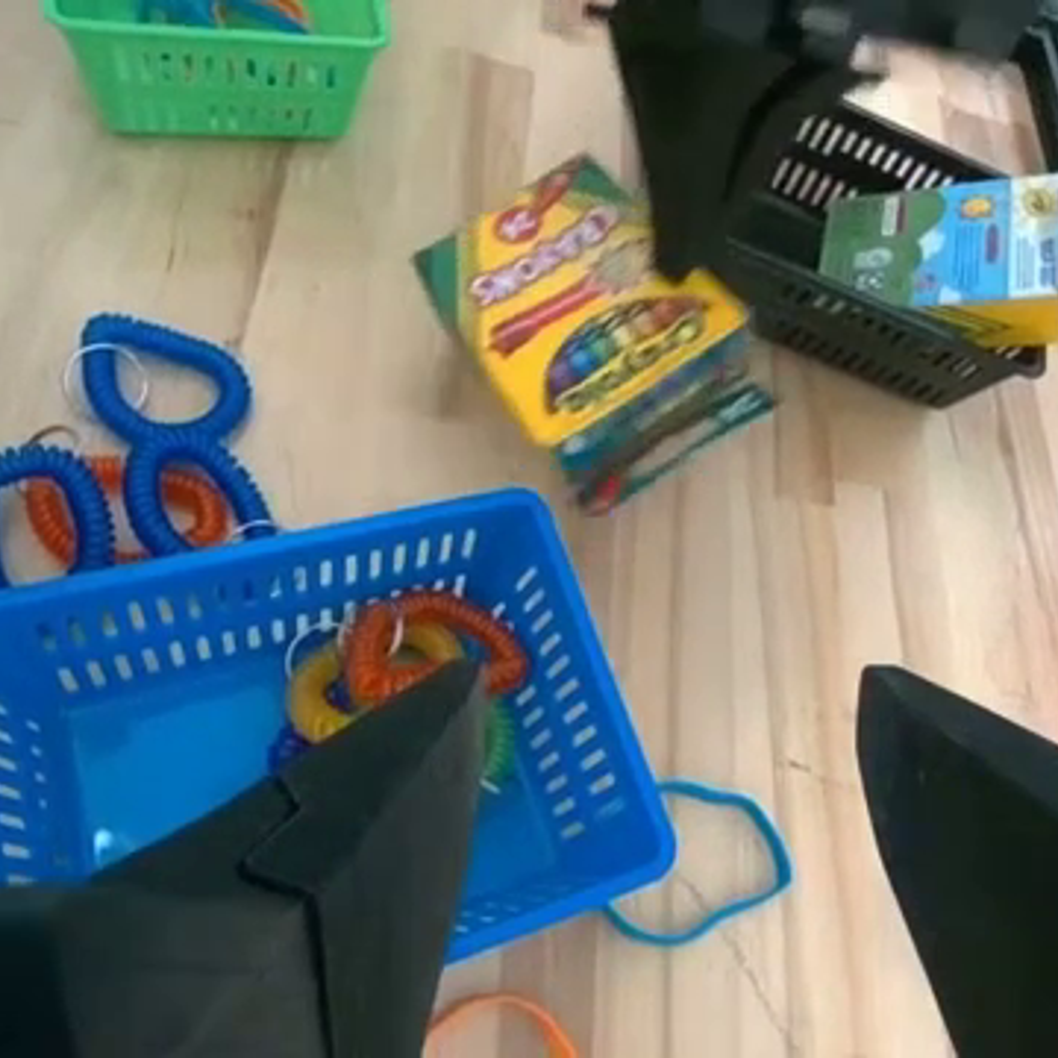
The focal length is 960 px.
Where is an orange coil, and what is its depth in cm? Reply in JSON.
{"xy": [192, 495], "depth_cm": 29.8}
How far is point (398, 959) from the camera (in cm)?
7.6
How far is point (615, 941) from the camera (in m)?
0.283
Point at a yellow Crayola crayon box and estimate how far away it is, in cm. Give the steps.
Position in the image: (603, 342)
Endpoints: (504, 398), (664, 279)
Span in pixels = √((664 − 504)² + (398 − 279)²) = 199 px
Real span ≈ 6.1 cm
Distance from the camera = focal length × real span ÷ span in pixels = 960 × 6.1 ÷ 199 = 29.4 cm
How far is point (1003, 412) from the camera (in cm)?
43.5
